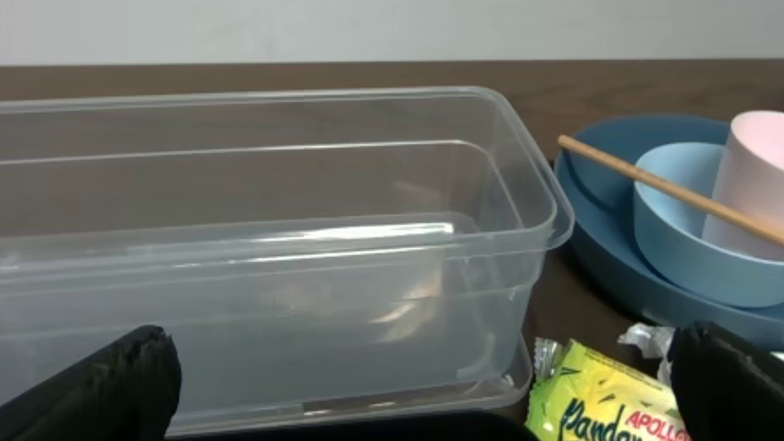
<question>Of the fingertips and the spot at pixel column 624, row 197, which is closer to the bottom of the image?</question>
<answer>the fingertips</answer>
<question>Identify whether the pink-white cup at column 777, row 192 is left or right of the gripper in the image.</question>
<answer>right</answer>
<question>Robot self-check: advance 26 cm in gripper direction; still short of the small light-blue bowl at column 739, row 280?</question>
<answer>no</answer>
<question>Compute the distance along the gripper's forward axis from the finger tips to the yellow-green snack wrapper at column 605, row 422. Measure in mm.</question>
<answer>90 mm</answer>
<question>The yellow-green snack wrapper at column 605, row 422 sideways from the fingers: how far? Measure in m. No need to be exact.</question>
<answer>right by 0.08 m</answer>
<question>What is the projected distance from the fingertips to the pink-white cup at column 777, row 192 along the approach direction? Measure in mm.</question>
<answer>180 mm</answer>
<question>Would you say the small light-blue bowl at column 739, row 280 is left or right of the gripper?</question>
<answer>right</answer>
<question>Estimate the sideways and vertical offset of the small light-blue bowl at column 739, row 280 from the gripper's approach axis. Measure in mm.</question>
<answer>right by 170 mm, down by 122 mm</answer>
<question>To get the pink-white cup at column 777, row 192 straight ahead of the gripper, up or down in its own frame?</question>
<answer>down</answer>
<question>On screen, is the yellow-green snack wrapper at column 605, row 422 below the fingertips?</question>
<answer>yes</answer>
